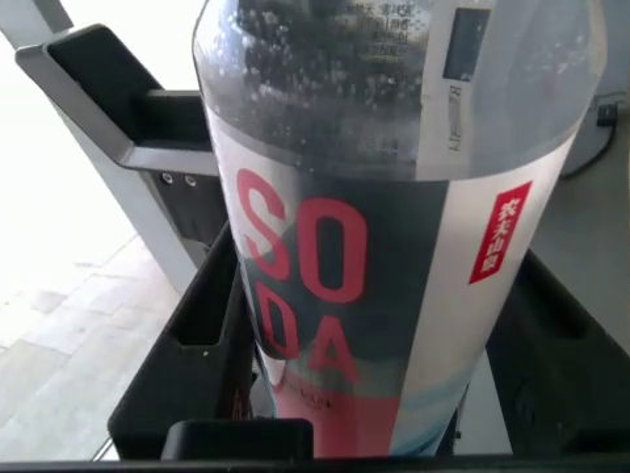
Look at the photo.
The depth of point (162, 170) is 258mm.
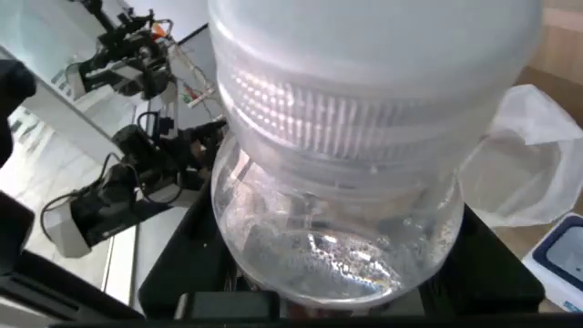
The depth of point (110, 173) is 722mm.
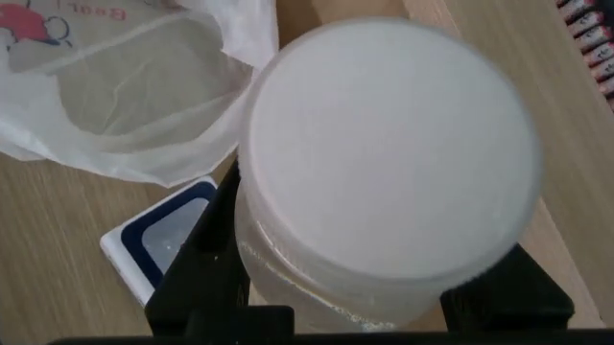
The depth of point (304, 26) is 477mm.
